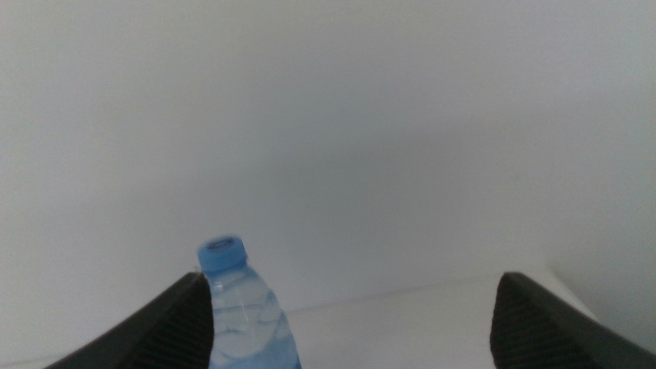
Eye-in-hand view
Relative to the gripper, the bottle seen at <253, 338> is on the left.
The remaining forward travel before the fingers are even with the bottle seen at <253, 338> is 17 centimetres.
